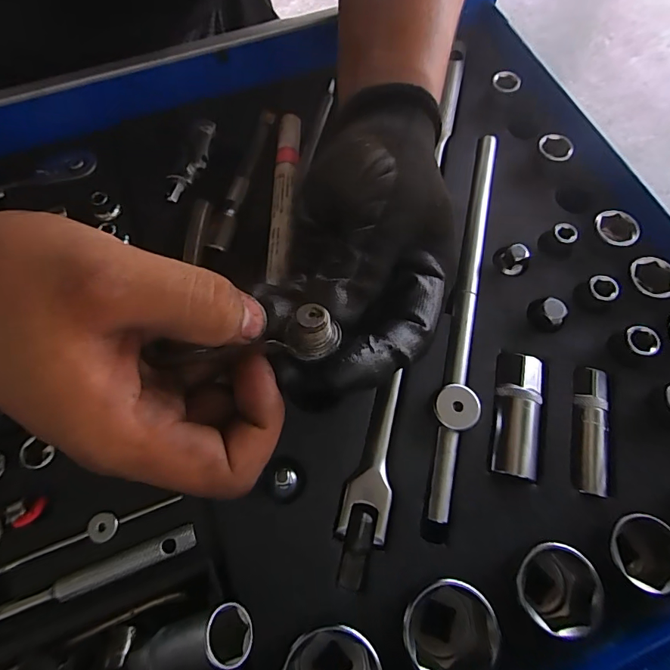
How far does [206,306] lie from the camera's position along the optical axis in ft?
0.445

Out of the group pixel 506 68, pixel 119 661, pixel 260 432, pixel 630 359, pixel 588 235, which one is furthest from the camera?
pixel 506 68

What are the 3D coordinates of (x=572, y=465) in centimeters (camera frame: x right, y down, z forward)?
(11.9, 6.5, 21.4)

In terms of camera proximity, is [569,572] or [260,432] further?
[569,572]

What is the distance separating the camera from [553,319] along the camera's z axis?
231 millimetres

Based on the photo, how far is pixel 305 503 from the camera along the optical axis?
207 millimetres

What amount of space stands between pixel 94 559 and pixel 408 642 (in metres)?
0.145

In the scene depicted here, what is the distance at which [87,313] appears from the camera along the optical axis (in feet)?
0.405

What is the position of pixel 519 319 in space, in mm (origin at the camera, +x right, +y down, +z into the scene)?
(104, -9, 241)

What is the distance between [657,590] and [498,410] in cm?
9.5

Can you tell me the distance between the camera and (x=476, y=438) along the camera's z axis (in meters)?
0.216

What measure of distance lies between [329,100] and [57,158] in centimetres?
19.0

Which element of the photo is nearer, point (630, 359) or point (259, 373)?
point (259, 373)

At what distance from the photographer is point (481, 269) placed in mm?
254

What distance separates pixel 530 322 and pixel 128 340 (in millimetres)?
204

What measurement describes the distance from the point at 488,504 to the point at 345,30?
0.274 meters

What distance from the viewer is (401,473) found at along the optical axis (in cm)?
21.2

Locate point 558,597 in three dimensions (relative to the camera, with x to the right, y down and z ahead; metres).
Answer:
(0.102, 0.120, 0.195)

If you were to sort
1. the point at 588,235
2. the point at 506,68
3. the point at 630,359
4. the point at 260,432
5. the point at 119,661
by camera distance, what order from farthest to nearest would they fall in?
the point at 506,68
the point at 588,235
the point at 630,359
the point at 119,661
the point at 260,432

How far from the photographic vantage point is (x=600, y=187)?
26.8 centimetres

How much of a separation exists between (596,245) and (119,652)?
0.324 metres

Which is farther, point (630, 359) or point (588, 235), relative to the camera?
point (588, 235)

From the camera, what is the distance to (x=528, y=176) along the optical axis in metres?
0.278
